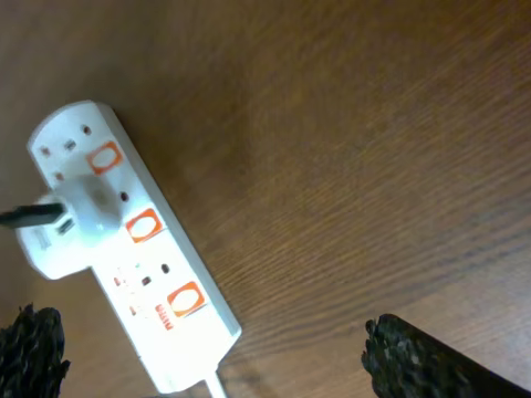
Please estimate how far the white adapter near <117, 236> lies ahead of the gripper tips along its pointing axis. Around 13.4 cm forward.
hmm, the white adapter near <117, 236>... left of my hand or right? Should be left.
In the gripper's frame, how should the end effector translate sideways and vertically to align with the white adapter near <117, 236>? Move the gripper 6.9 cm left and 5.0 cm down.
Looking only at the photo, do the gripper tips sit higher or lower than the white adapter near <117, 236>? In the photo, the gripper tips appear lower than the white adapter near <117, 236>.
